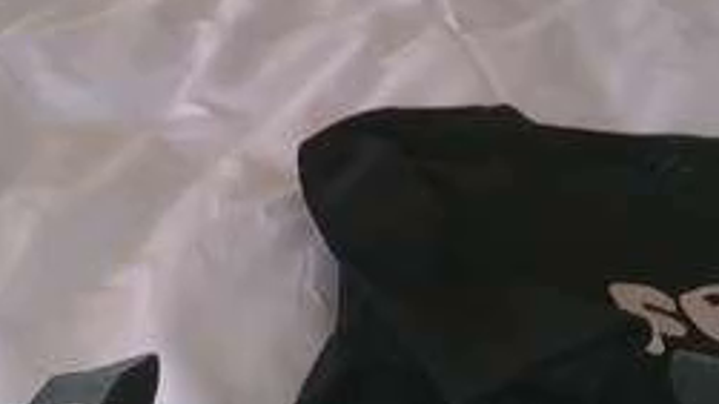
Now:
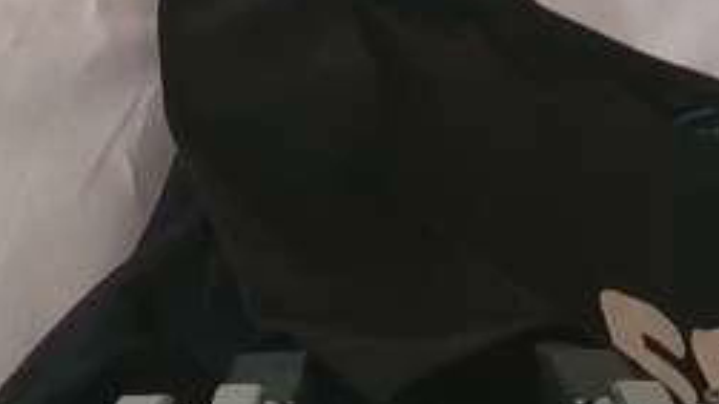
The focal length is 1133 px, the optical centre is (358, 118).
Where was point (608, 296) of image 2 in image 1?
[616, 286]
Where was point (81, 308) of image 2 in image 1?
[320, 357]
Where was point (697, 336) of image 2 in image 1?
[684, 297]
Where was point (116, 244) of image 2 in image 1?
[324, 331]
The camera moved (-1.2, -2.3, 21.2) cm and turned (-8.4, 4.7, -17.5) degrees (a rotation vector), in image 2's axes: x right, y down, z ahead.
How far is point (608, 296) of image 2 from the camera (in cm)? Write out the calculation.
In image 1: (616, 286)
Lens distortion: small
With the camera's turn undone = (616, 286) rotated by (8.4, -4.7, 17.5) degrees = (482, 174)
Disparity in x = 482 - 608 = -126 px
Pixels from centre = 482 - 358 = 124 px
Depth = (focal length * move right - pixels from centre * move ahead) / disparity = (1133 * (-1.2) - 124 * 21.2) / (-126) = (-1359.6 - 2628.8) / (-126) = -3988.4 / (-126) = 31.7 cm
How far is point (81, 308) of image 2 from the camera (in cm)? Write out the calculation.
In image 1: (320, 357)
Lens distortion: small
With the camera's turn undone = (320, 357) rotated by (8.4, -4.7, 17.5) degrees = (185, 155)
Disparity in y = 155 - 308 = -153 px
Pixels from centre = 155 - 118 = 37 px
Depth = (focal length * move down - pixels from centre * move ahead) / disparity = (1133 * (-2.3) - 37 * 21.2) / (-153) = (-2605.9 - 784.4) / (-153) = -3390.3 / (-153) = 22.2 cm
